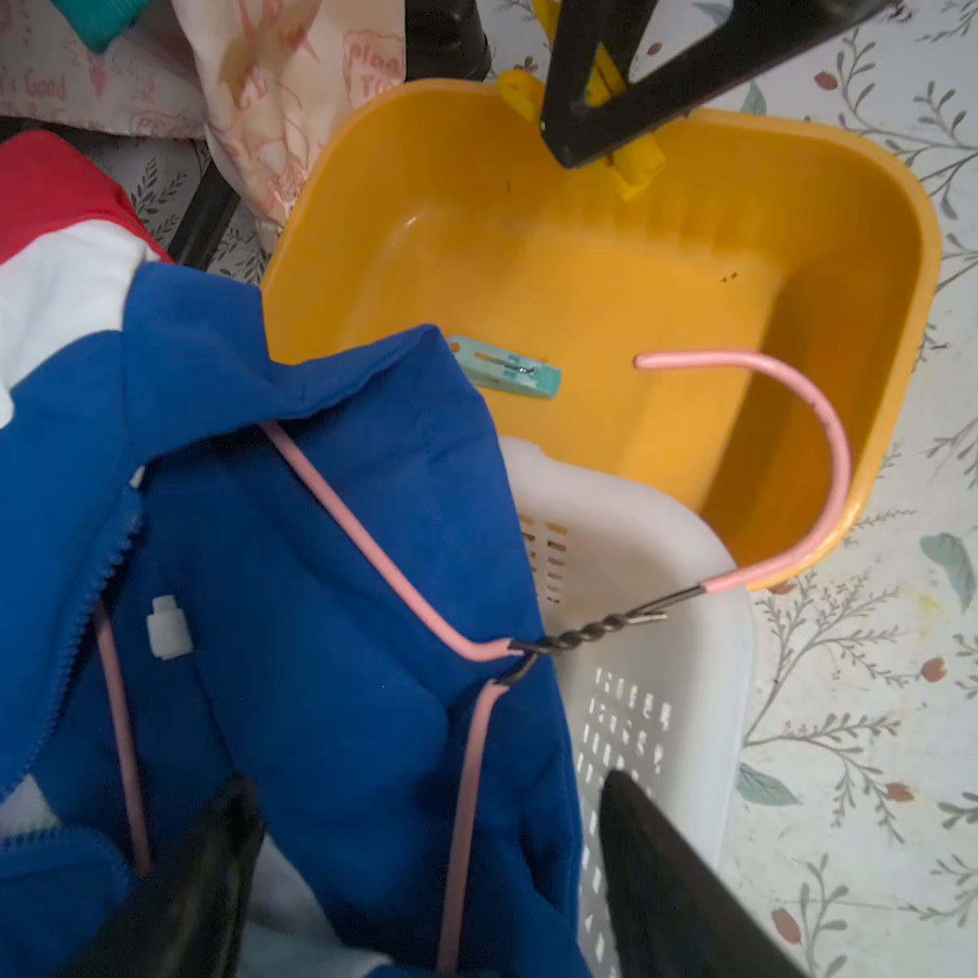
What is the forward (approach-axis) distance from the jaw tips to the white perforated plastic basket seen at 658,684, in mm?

roughly 50 mm

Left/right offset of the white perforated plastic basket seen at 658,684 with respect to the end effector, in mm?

right by 65 mm

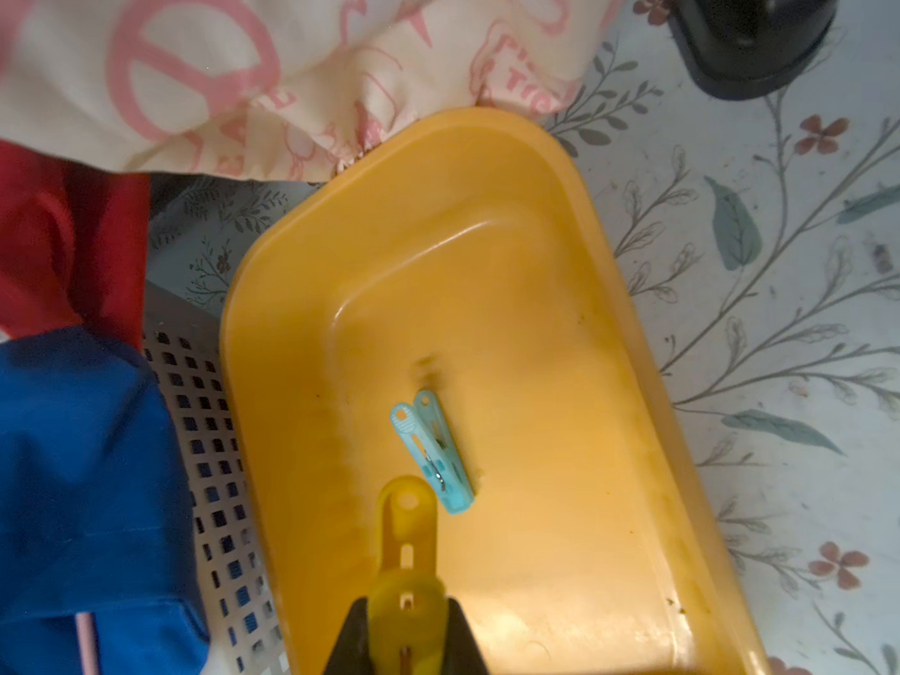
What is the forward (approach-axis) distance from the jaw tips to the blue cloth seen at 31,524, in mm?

roughly 30 mm

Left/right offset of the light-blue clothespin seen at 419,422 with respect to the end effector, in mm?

right by 2 mm

